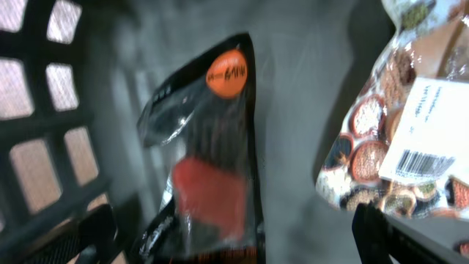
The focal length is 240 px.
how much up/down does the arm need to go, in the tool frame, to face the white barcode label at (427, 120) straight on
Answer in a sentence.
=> Aligning the fingers with the white barcode label at (427, 120), as seen in the wrist camera, takes a vertical move of 3.0 cm up.
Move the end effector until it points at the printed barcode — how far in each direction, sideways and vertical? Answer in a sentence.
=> Relative to where the gripper currently aims, the printed barcode lies 9.1 cm right and 0.8 cm up.
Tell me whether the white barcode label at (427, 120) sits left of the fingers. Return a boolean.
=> false
